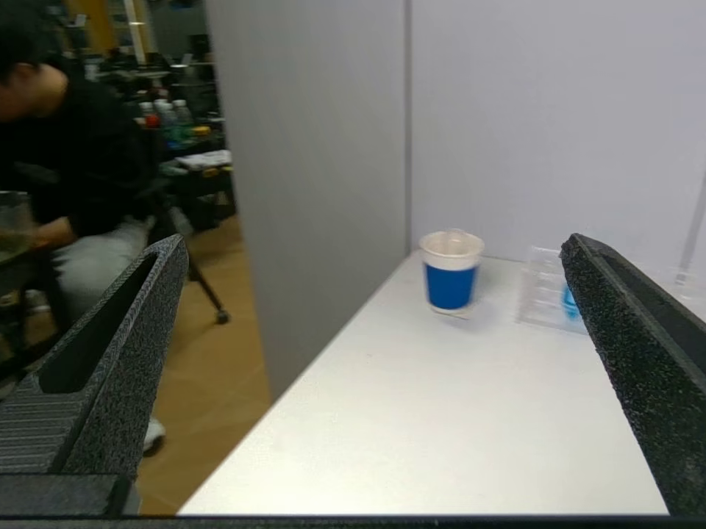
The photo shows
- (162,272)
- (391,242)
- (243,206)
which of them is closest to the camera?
(162,272)

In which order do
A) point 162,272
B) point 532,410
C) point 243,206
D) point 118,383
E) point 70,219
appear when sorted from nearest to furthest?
point 118,383 < point 162,272 < point 532,410 < point 243,206 < point 70,219

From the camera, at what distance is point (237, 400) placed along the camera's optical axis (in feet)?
5.332

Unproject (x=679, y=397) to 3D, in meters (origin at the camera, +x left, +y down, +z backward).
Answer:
(-0.054, 0.022, -0.080)

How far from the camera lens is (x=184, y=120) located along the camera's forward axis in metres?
2.157

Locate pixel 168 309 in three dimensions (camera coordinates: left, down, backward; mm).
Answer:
(43, 10, -108)

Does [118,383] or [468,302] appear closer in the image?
[118,383]

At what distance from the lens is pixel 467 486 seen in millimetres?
405

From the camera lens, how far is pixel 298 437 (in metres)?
0.463

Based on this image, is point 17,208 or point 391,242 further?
point 17,208

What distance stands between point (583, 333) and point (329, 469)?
1.186 feet

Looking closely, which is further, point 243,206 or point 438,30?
point 243,206

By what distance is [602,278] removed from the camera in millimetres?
106

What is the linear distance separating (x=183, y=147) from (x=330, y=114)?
5.506ft

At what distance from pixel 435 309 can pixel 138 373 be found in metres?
0.586

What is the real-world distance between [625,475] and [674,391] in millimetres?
403

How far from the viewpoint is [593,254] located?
0.113 m

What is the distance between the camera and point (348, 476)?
0.420m

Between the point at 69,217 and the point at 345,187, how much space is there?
2.702 feet

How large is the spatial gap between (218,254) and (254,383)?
44.19 inches

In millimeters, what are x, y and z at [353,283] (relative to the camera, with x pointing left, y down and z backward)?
(0, 40, -1003)

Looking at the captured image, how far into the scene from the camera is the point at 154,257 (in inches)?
4.24

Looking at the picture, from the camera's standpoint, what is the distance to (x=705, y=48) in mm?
556
